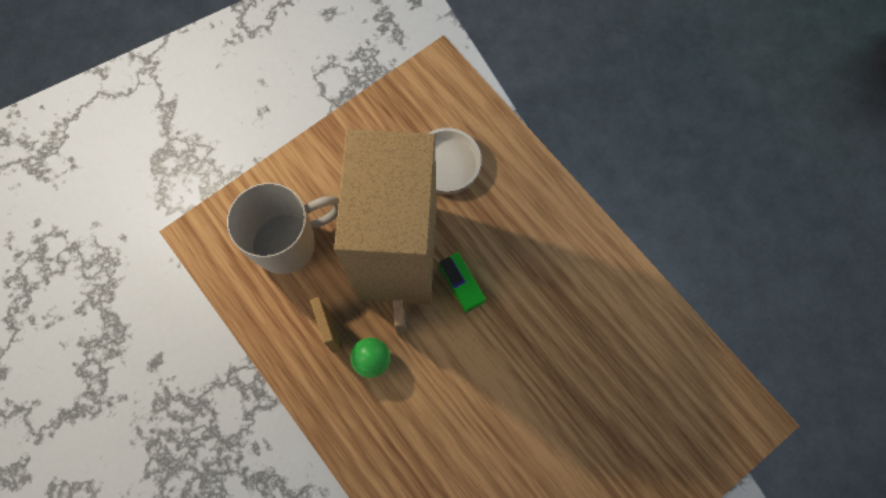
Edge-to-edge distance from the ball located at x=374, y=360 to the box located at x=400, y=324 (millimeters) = 18mm
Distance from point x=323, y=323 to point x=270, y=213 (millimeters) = 164mm
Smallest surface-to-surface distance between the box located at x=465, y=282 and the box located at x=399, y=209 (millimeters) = 6mm
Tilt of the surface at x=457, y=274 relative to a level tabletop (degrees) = 1 deg
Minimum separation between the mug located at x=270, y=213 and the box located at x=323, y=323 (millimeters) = 52mm
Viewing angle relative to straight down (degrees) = 17 deg
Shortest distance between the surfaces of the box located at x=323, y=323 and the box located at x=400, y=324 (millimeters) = 63mm
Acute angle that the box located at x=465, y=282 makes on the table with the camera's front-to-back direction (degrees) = 29 deg
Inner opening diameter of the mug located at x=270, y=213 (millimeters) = 78mm
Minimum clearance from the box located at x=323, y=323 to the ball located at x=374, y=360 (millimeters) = 14mm
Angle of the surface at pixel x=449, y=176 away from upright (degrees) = 90 deg
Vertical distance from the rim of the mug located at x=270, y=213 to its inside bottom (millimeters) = 85mm
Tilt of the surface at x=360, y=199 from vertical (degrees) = 90 deg
